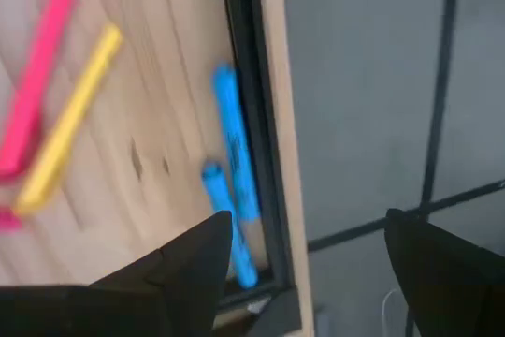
Which border of the frame, left or right, lies nearest the yellow marker seen at (x=46, y=169)? -> left
If a robot wrongly reported which side of the yellow marker seen at (x=46, y=169) the blue marker seen at (x=212, y=176) is on, what did it report, left or right? -> left
Passing an item from the spot of the blue marker seen at (x=212, y=176) to the spot of the red marker seen at (x=21, y=137), which image direction does it move: right or left? -> left
